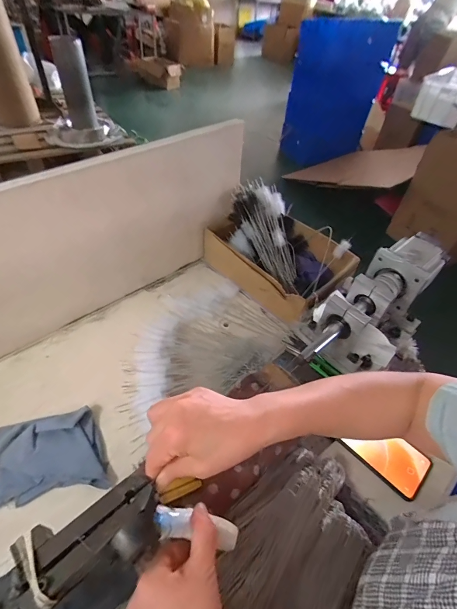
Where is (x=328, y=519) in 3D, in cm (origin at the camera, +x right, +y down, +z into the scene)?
(12.4, 26.6, 40.3)

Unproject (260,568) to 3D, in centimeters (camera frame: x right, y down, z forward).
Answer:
(3.7, 30.4, 37.4)

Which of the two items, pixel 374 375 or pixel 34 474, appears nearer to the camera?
pixel 374 375

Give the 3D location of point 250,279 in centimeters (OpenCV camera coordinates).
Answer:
(4.3, -5.0, 65.3)

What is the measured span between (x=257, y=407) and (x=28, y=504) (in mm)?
349

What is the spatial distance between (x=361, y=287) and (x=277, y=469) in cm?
28.7

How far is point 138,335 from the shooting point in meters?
0.560

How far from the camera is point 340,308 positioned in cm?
45.3

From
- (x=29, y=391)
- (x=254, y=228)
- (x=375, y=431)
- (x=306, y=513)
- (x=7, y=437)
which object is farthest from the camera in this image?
(x=254, y=228)

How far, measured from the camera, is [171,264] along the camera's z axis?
72.4cm

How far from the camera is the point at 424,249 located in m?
0.544

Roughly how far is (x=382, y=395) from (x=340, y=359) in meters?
0.166

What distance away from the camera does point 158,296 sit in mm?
668

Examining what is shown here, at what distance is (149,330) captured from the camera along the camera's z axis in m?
0.572

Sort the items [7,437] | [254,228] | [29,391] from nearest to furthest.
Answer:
[7,437] < [29,391] < [254,228]

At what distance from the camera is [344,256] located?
662 millimetres

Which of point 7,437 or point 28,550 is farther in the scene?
point 7,437

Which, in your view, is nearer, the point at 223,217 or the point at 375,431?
the point at 375,431

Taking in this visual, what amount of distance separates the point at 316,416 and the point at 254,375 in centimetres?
20.3

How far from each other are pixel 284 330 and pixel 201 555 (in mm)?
409

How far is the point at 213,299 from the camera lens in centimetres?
66.5

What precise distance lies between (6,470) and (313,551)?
40.4cm

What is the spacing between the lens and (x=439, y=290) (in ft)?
5.180
